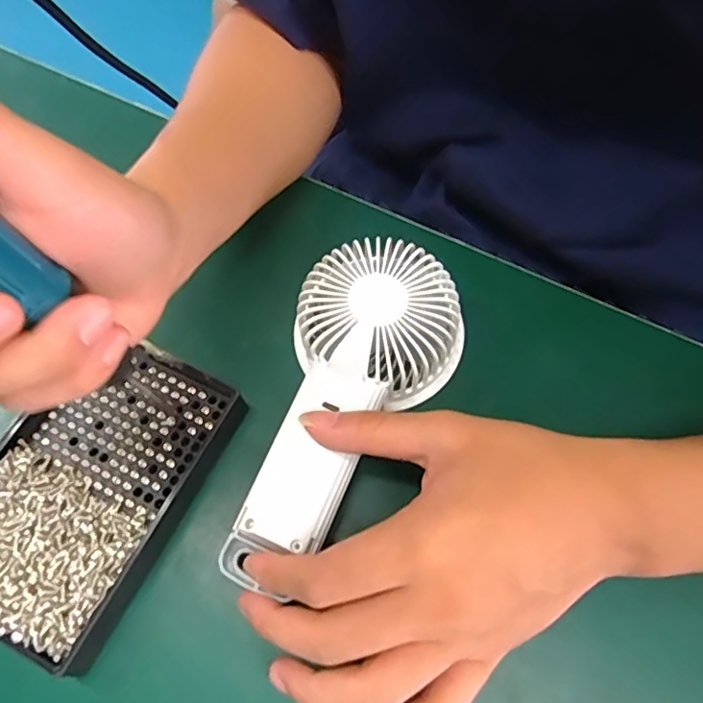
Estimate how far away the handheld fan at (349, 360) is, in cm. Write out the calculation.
Edges: (370, 238), (262, 592)
Real size ≈ 18.1 cm
Size in pixels = √((370 - 262)² + (592 - 238)²) = 370 px
Focal length ≈ 560 px
Depth = focal length × real size / size in pixels = 560 × 18.1 / 370 = 27.4 cm
